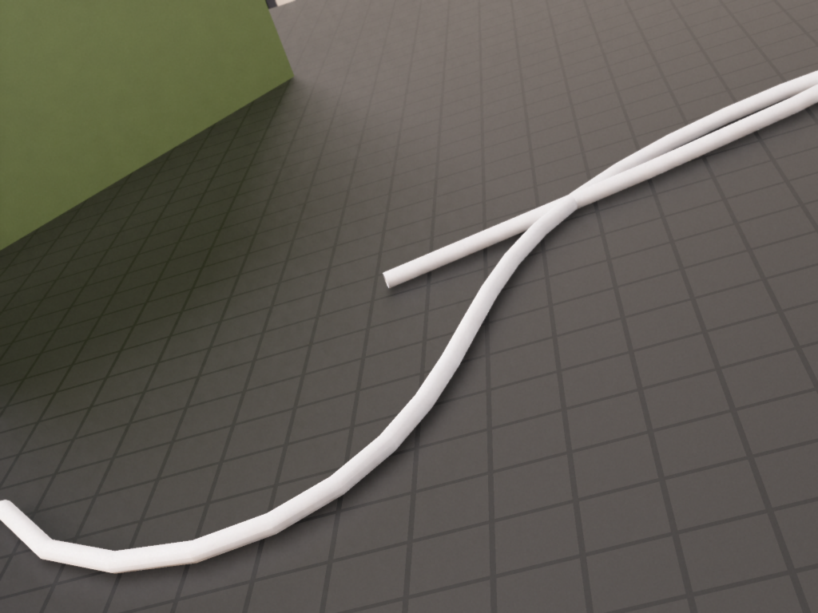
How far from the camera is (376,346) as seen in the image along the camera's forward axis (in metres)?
0.25

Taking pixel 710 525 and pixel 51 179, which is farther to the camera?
pixel 51 179

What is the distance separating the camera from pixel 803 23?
34.1 cm

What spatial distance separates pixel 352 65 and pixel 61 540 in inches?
11.25

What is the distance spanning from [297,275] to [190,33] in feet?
0.62

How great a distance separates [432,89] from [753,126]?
14.6cm

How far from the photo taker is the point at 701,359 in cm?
20.7

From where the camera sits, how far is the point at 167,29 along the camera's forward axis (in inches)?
17.65

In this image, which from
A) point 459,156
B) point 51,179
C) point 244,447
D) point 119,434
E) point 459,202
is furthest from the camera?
point 51,179

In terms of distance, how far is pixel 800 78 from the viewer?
0.29 meters

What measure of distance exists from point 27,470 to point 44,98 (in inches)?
7.76

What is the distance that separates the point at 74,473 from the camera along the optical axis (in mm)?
247

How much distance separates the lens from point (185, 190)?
0.40 meters

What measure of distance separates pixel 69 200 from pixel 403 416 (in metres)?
0.25

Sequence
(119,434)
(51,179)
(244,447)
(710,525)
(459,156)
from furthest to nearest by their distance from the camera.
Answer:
1. (51,179)
2. (459,156)
3. (119,434)
4. (244,447)
5. (710,525)

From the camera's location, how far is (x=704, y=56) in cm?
34.4

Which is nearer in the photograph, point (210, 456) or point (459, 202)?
point (210, 456)

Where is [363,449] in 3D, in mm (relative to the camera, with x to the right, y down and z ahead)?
(-8, 24, 211)

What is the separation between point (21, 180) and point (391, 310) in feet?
0.65

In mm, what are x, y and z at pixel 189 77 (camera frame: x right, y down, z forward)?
(-81, -85, 456)

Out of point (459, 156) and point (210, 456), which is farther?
point (459, 156)

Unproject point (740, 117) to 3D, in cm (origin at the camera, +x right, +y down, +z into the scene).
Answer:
(7.9, -4.5, 29.5)

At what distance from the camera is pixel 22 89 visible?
0.41m
